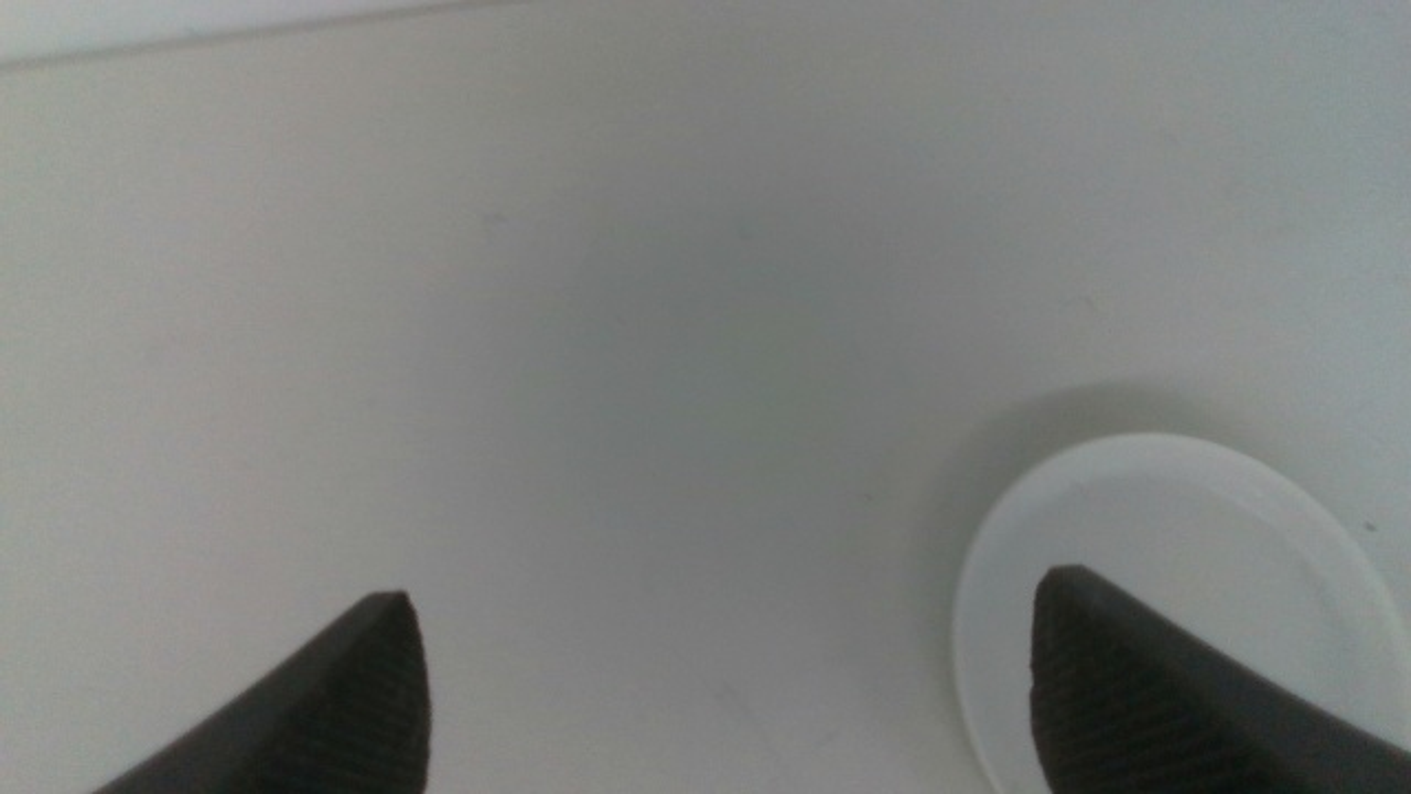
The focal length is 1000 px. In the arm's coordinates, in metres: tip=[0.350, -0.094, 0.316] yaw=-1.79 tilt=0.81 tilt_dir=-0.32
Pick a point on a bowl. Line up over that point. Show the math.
Bowl: at (1147, 530)
Spot straight below the gripper: (662, 788)
Error right in the picture ≈ 0.211 m
Error up in the picture ≈ 0.097 m
Picture right, in the arm's axes = (cos(yaw), sin(yaw)) = (cos(-1.79), sin(-1.79)) = (-0.217, -0.976)
Picture up, in the arm's axes = (-sin(yaw), cos(yaw)) = (0.976, -0.217)
Move = error right × picture right + error up × picture up = 0.211 × (-0.217, -0.976) + 0.097 × (0.976, -0.217) = (0.049, -0.227) m
New position = tip + move = (0.350, -0.094) + (0.049, -0.227) = (0.399, -0.321) m
Length of the move = √(0.049² + (-0.227)²) = 0.232 m
Lined up before the move (within 0.02 m)? 0.232 ≥ 0.02, so no
